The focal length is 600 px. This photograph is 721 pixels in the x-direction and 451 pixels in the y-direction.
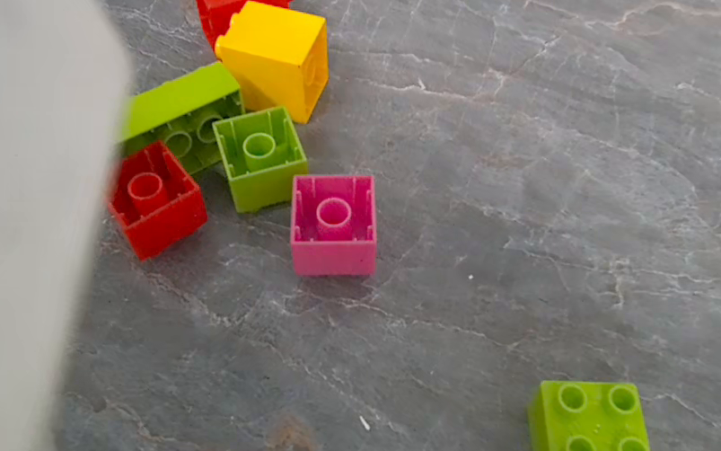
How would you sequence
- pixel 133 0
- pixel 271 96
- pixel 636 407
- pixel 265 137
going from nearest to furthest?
pixel 636 407
pixel 265 137
pixel 271 96
pixel 133 0

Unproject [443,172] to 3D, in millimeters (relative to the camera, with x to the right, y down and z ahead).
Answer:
(37, -21, 274)

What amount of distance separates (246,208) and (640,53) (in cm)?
21.8

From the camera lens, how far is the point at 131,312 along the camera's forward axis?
23.0cm

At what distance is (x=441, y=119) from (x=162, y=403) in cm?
17.3

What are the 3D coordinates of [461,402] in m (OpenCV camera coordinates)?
(0.036, 0.060, 0.210)

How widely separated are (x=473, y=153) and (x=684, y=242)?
0.10 metres

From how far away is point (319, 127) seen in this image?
28.9cm

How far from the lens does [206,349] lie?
0.726ft

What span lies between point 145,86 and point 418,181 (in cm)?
14.1

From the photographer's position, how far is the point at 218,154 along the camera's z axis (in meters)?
0.27

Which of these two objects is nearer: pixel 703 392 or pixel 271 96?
pixel 703 392

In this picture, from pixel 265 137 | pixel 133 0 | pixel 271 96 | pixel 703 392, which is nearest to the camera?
pixel 703 392

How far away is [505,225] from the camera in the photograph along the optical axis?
0.843ft

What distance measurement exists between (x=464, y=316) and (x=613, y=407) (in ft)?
0.21

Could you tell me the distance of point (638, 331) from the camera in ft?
0.75

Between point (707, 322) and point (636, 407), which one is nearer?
point (636, 407)

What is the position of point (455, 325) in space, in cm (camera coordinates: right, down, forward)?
(3.6, 3.7, 22.8)

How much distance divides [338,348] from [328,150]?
9.4 centimetres

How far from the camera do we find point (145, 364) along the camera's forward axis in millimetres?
217

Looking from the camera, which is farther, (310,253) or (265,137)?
(265,137)

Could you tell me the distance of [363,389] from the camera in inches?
8.36

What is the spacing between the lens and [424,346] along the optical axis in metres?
0.22
